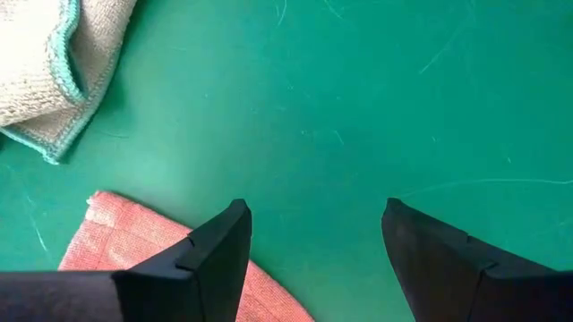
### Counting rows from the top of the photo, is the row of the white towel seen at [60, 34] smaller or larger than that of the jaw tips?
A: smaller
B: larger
A

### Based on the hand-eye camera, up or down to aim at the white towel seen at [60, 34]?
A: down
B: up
B

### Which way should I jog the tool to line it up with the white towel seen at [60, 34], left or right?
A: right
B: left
B

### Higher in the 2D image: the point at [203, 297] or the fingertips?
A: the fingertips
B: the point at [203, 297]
A

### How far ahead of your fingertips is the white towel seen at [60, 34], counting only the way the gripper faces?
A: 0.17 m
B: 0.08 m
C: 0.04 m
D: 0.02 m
C

